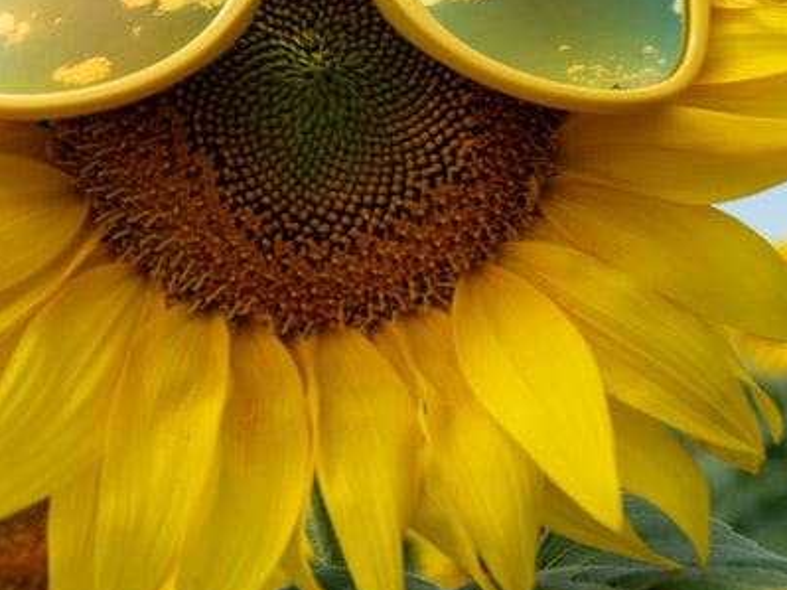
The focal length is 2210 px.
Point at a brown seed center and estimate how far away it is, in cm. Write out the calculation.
Position in the image: (314, 160)
Endpoints: (58, 164), (551, 141)
Size in pixels = √((551 - 58)² + (164 - 141)²) = 494 px
Actual size ≈ 8.8 cm
Distance = focal length · actual size / size in pixels = 2210 · 8.8 / 494 = 39.4 cm
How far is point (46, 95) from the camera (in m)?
0.373
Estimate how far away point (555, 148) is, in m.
0.397
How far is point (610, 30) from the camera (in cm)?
38.8
